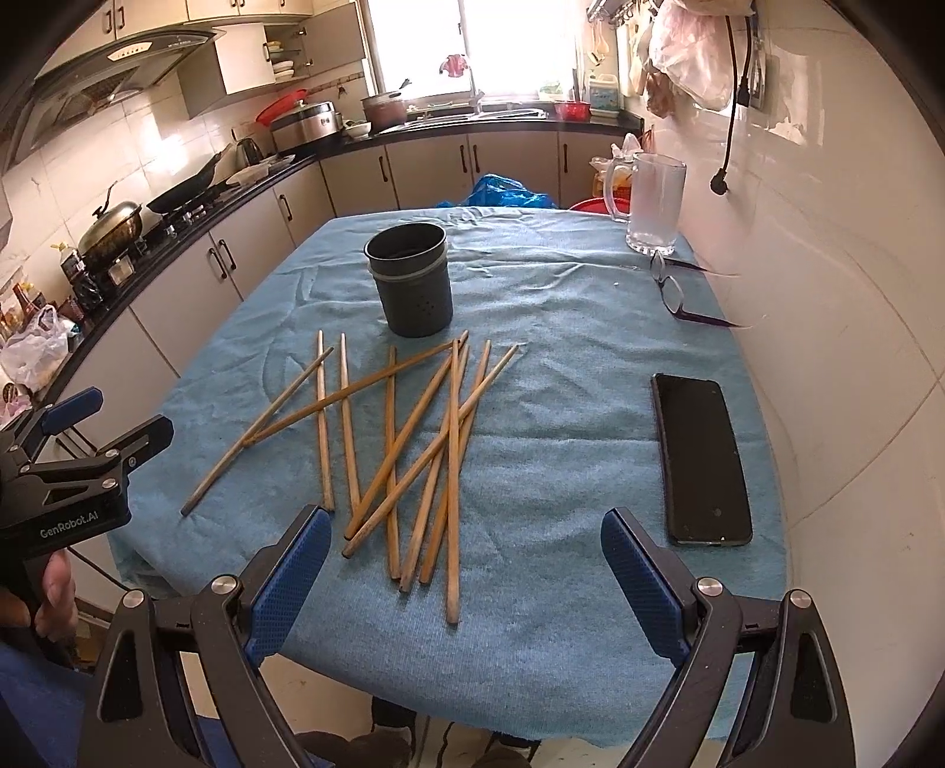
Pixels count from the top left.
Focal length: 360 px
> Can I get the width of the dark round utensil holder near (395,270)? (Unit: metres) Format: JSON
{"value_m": 0.072}
